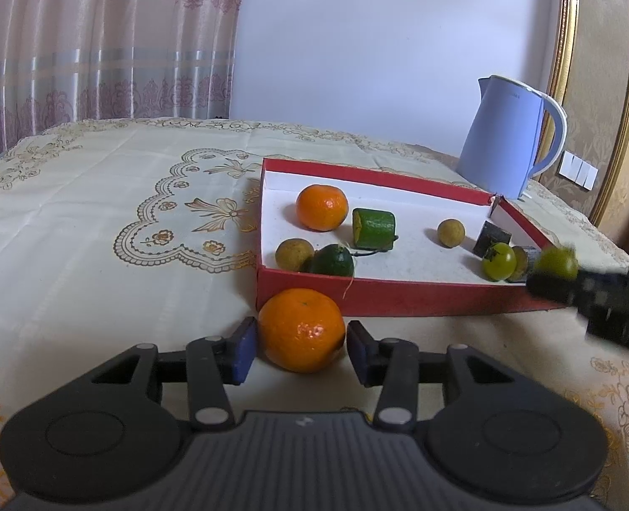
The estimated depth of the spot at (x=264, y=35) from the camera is one thousand nineteen millimetres.
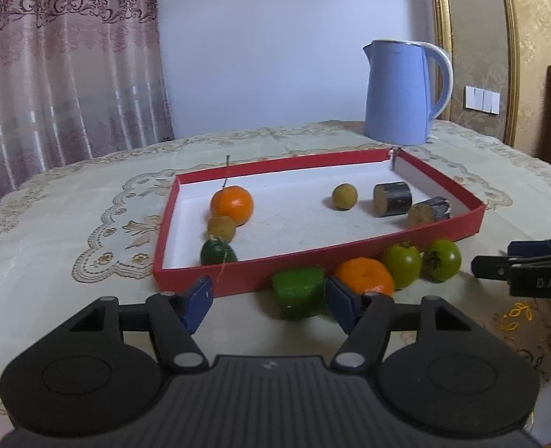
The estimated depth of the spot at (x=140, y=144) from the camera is one thousand one hundred thirty-seven millimetres.
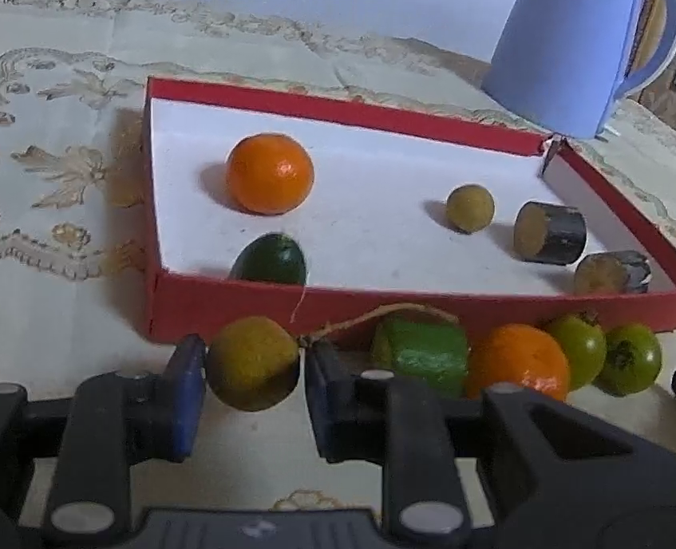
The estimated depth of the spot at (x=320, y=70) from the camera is five hundred twenty-six millimetres.
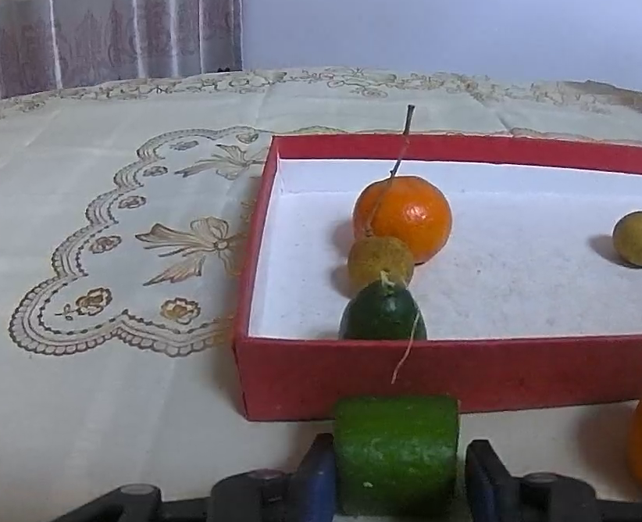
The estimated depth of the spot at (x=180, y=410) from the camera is one hundred eighty-seven millimetres.
